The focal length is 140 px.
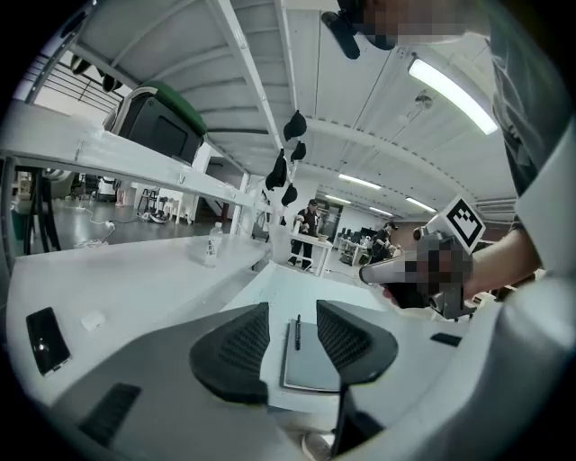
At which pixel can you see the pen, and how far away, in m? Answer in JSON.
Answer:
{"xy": [297, 331], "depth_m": 0.334}

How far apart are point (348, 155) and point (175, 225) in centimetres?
441.5

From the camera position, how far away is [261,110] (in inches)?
18.33

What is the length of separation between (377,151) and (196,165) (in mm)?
4386

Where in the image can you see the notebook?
(316,365)

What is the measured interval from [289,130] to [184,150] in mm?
818

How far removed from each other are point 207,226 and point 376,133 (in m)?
4.482

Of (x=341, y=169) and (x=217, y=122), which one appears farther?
(x=341, y=169)

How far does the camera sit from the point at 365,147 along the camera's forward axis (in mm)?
2346

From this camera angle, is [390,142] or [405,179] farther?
[405,179]

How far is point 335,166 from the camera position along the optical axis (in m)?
3.675

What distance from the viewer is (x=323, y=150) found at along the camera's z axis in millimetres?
3051

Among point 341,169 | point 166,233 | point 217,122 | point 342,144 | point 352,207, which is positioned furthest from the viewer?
point 352,207

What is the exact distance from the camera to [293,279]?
732 mm

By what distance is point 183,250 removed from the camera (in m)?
0.684

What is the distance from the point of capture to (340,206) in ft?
16.308

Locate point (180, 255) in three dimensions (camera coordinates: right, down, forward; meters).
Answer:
(-0.607, 0.127, 0.621)

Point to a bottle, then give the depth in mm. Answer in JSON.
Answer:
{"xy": [210, 246], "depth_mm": 586}

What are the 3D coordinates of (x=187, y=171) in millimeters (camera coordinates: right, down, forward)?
(-228, -136, 243)

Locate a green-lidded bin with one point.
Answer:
(163,122)

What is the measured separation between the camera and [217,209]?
14.795 ft
